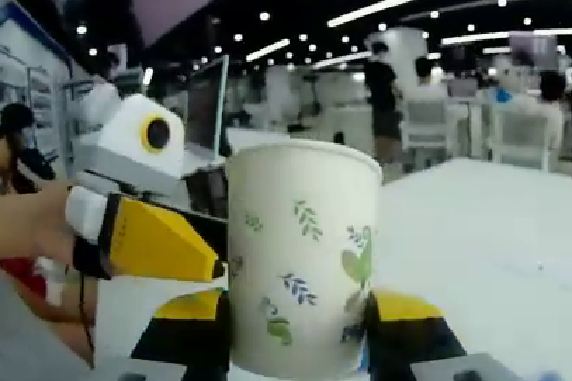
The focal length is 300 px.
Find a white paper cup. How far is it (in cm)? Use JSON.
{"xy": [304, 196], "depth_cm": 9.4}
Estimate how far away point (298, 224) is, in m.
0.09
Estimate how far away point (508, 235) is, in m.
0.44
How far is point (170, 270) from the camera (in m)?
0.10
